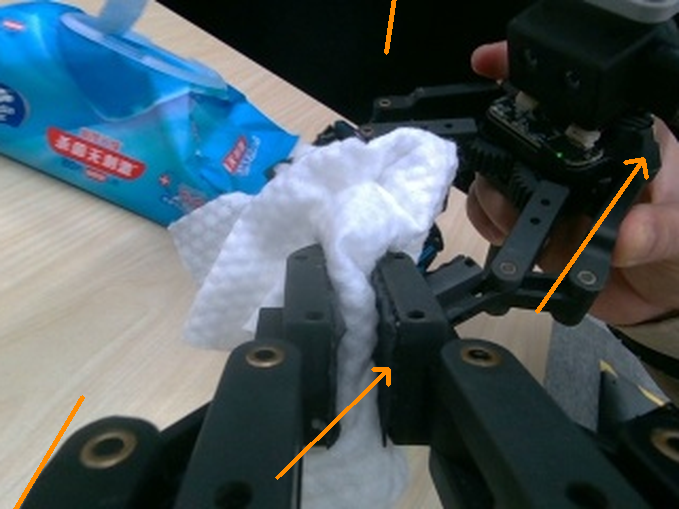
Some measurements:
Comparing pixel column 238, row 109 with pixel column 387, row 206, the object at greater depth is pixel column 238, row 109.
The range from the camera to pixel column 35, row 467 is 17.7 cm.
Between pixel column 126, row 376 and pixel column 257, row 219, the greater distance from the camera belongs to pixel column 126, row 376.
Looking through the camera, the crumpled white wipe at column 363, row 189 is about 10.5 cm away.
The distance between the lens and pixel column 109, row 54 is 24.5 cm.
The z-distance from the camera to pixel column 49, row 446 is 18.4 cm.
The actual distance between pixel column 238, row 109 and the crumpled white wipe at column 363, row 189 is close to 25.5 cm.
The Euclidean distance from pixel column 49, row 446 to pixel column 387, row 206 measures 18.2 cm.
